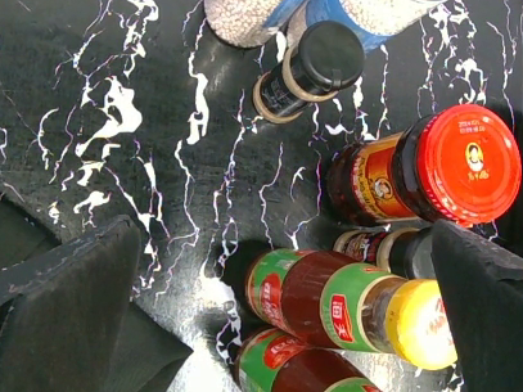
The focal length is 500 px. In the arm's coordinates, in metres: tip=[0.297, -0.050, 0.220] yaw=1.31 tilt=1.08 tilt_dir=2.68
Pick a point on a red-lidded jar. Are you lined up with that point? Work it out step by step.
Red-lidded jar: pixel (467, 165)
Going straight down, the gripper lands at: (180, 242)
Gap right in the picture ≈ 0.131 m
Gap up in the picture ≈ 0.041 m
Picture right, in the arm's axes = (cos(yaw), sin(yaw)) = (cos(1.31), sin(1.31)) = (0.258, 0.966)
Picture up, in the arm's axes = (-sin(yaw), cos(yaw)) = (-0.966, 0.258)
Move = gap right × picture right + gap up × picture up = 0.131 × (0.258, 0.966) + 0.041 × (-0.966, 0.258) = (-0.006, 0.137) m
Goal = tip + move = (0.297, -0.050) + (-0.006, 0.137) = (0.291, 0.087) m
Length of the move = √((-0.006)² + 0.137²) = 0.137 m
Lined up (within 0.02 m)? 0.137 ≥ 0.02, so no
